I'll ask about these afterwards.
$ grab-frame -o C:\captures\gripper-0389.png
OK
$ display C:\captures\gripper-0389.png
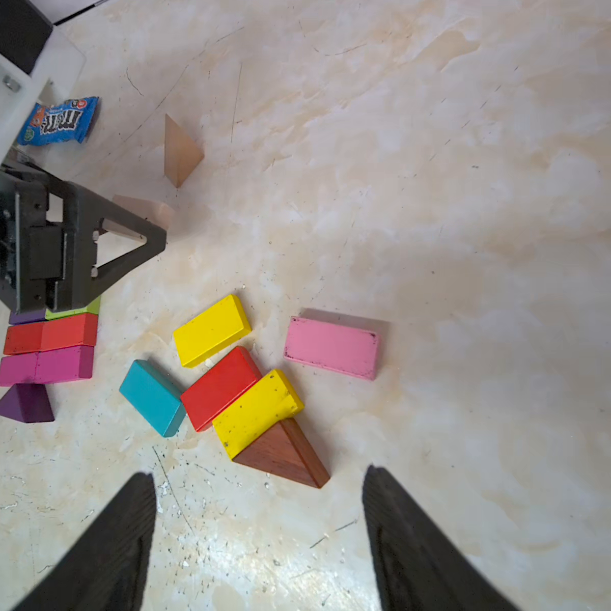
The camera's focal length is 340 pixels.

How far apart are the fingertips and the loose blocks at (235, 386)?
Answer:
The gap between the jaw tips and the loose blocks at (235, 386) is about 159 mm.
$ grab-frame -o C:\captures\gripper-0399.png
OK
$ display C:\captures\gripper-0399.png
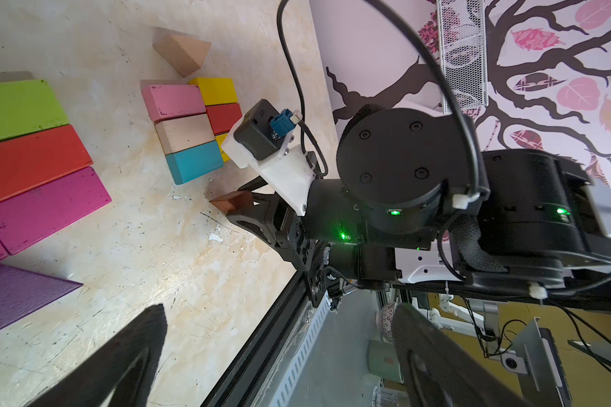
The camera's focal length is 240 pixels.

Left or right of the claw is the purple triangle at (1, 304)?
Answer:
Compared with the jaws, the purple triangle at (1, 304) is off to the left.
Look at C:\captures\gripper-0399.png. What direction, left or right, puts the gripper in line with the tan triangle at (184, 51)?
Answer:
Relative to the gripper, the tan triangle at (184, 51) is on the left.
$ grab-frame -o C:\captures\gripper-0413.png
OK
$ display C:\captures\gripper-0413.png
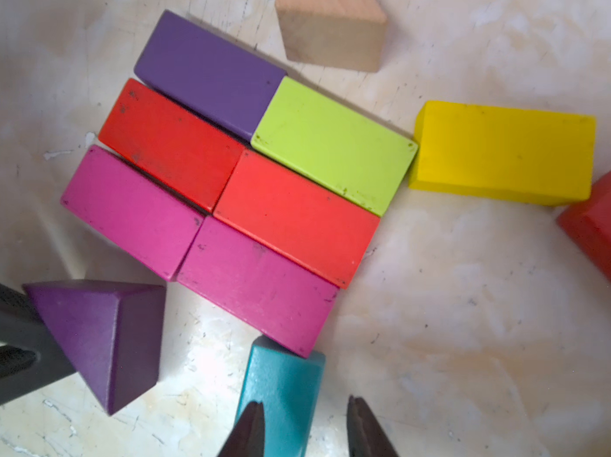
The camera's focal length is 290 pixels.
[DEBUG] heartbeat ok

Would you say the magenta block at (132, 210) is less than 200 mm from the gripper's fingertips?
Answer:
Yep
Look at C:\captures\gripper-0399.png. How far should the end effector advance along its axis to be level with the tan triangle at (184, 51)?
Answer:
Depth-wise, along the approach, the tan triangle at (184, 51) lies in front of the fingers by 212 mm.
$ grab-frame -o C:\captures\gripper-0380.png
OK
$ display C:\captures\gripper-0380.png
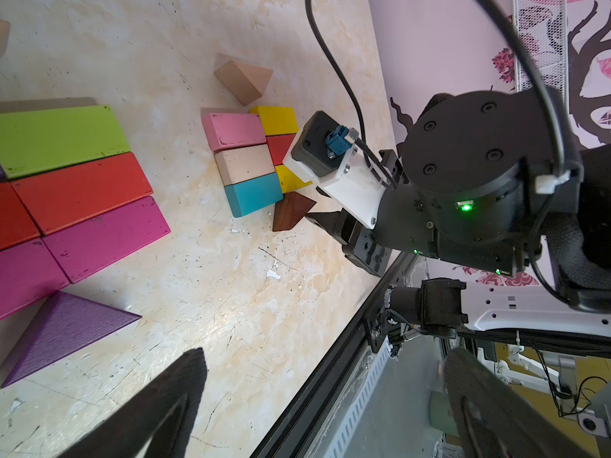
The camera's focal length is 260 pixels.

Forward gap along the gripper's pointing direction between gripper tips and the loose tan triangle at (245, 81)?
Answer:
To be level with the loose tan triangle at (245, 81), the gripper must still advance 219 mm.
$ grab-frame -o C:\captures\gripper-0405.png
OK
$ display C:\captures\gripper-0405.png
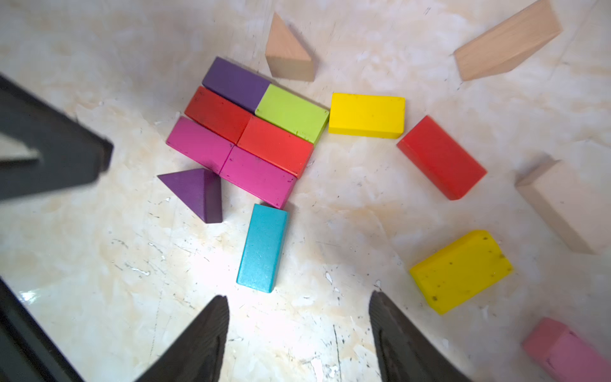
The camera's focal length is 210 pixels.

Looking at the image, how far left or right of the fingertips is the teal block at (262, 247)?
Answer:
Compared with the fingertips, the teal block at (262, 247) sits off to the side by 29 mm to the left.
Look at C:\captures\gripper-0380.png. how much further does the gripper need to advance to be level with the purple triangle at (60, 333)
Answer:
Only counting the approach direction, the purple triangle at (60, 333) is forward of the fingertip plane by 29 mm.
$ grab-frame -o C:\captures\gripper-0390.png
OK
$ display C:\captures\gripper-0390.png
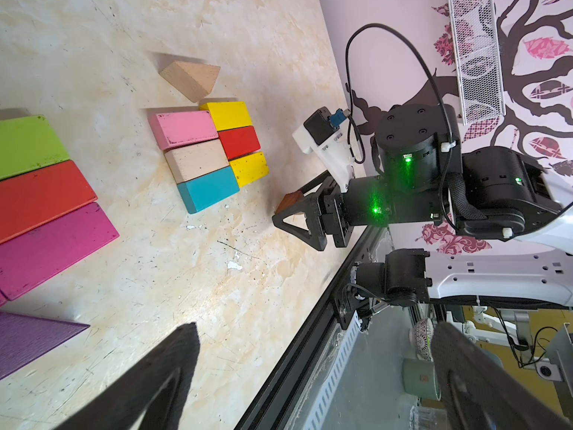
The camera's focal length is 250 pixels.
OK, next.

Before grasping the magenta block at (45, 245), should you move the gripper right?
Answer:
Nope
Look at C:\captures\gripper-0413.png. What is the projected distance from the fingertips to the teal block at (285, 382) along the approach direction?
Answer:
Along the tool axis, the teal block at (285, 382) sits beyond the tool tip by 17 mm.
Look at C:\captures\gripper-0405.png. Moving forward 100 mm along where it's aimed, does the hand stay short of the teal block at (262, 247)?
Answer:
Nope
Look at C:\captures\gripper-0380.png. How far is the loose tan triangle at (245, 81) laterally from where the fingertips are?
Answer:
Compared with the fingertips, the loose tan triangle at (245, 81) sits off to the side by 75 mm to the left.
